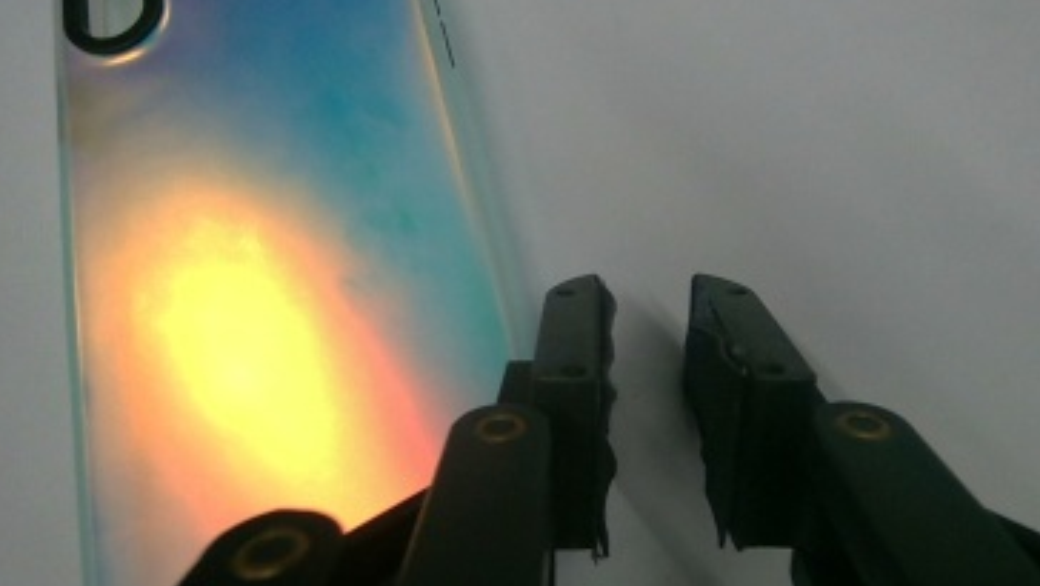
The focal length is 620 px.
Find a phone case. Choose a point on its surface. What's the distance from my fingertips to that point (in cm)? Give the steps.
Where the fingertips would meet: pixel (642, 324), depth ~ 11.2 cm
Phone case: pixel (292, 275), depth ~ 10.2 cm
Ahead = object depth - fingertip depth = 10.2 - 11.2 = -1.0 cm
Right of the fingertips ~ -5.8 cm
Down from the fingertips ~ -0.9 cm
Straight-line distance = sqrt(ahead**2 + right**2 + down**2) = sqrt((-1.0)**2 + (-5.8)**2 + (-0.9)**2) = 6.0 cm
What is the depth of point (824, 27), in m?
0.13
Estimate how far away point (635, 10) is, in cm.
13.6
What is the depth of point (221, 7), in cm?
12.5
